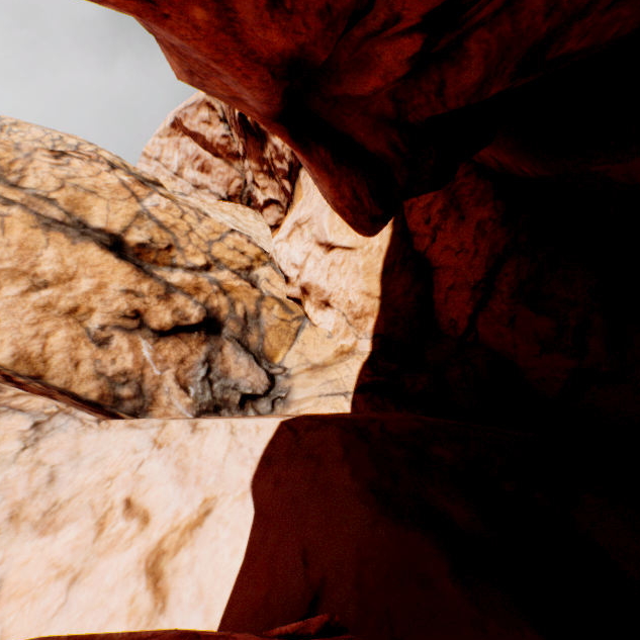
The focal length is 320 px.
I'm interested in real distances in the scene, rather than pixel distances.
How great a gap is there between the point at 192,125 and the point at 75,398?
27381mm

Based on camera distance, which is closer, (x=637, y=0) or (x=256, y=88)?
(x=637, y=0)

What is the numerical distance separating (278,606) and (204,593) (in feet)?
3.15

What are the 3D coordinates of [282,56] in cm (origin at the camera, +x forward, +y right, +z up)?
(275, -32, 225)

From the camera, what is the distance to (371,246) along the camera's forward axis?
1533 centimetres

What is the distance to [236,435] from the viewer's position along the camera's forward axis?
5.79 m

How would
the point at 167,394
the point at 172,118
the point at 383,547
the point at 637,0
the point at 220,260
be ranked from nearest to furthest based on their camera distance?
the point at 637,0, the point at 383,547, the point at 167,394, the point at 220,260, the point at 172,118

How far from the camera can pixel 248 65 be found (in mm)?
2842

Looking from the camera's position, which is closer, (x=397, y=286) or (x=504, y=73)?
(x=504, y=73)

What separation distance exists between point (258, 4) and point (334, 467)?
16.0ft

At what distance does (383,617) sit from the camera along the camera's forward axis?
125 inches

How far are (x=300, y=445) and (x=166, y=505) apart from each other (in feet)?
7.31

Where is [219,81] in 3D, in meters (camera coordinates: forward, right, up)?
(3.57, -1.10, 2.64)

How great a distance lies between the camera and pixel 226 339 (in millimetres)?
15226

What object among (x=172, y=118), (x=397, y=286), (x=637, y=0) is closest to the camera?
(x=637, y=0)

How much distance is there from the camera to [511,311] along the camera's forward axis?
1171 cm

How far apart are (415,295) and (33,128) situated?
22.2 meters

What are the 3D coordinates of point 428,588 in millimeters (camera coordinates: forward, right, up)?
(3234, 1082, -2679)

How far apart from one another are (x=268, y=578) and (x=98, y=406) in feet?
30.4

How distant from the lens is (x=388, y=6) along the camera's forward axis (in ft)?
8.18

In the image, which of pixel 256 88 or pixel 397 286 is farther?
pixel 397 286

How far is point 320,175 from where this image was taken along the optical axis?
5830 millimetres

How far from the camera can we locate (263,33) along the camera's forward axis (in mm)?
2479
